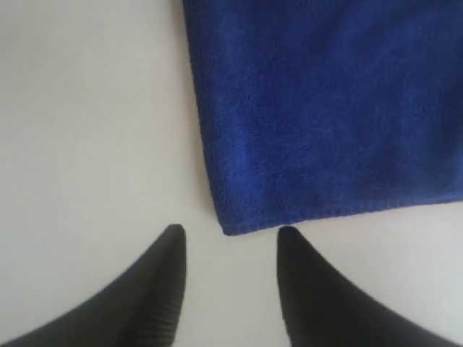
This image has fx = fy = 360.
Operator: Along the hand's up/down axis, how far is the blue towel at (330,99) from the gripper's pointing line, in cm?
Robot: Up by 3.4 cm.
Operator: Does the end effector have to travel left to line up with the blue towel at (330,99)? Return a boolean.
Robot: False
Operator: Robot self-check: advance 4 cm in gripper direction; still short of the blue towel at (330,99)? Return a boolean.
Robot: True
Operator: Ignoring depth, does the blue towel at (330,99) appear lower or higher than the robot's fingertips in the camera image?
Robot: Higher.
